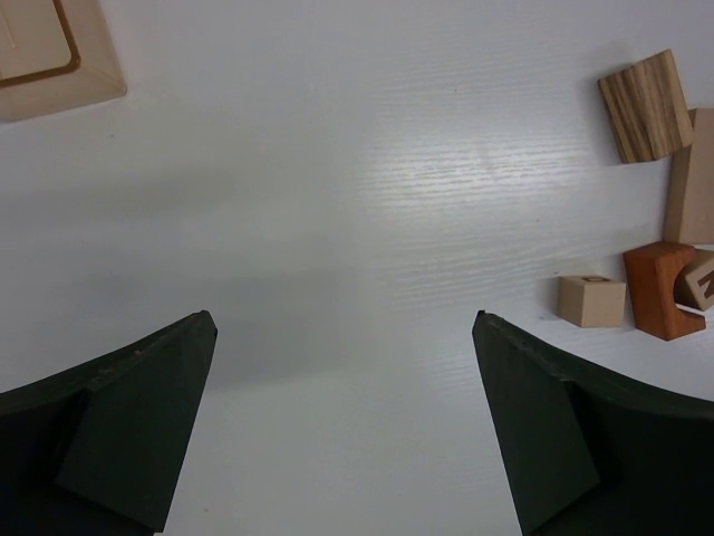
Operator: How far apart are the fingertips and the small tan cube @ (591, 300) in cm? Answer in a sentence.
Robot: The gap is 20.2 centimeters.
